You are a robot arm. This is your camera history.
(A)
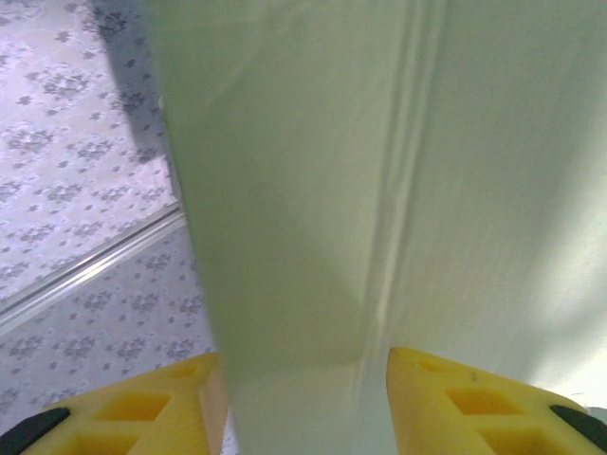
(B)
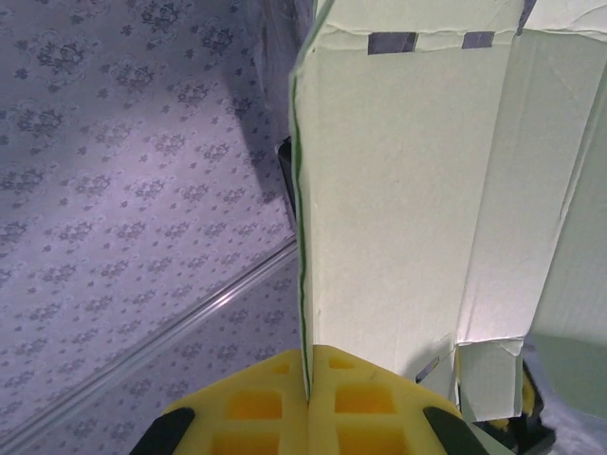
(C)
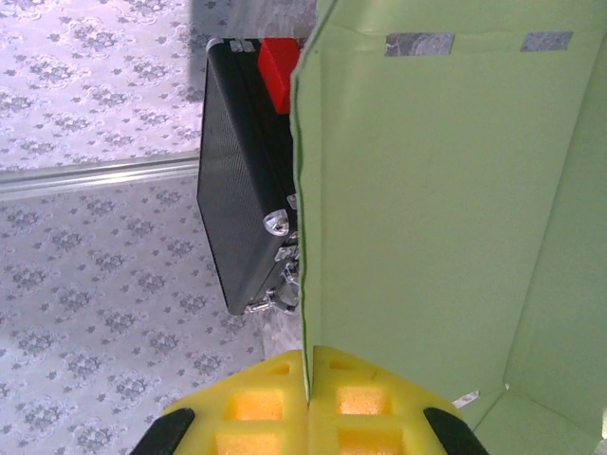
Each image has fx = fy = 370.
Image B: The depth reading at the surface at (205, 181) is 68.1 centimeters.
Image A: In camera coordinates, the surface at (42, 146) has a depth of 47.9 centimeters.
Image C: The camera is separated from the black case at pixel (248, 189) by 30.8 centimeters.
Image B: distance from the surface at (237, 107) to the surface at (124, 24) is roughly 20.9 centimeters
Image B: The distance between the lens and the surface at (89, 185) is 55.1 centimeters.
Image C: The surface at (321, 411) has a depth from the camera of 6.3 centimeters.
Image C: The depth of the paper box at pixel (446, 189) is 14.0 centimeters.
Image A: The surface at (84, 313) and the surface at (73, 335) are 4.0 centimeters apart.
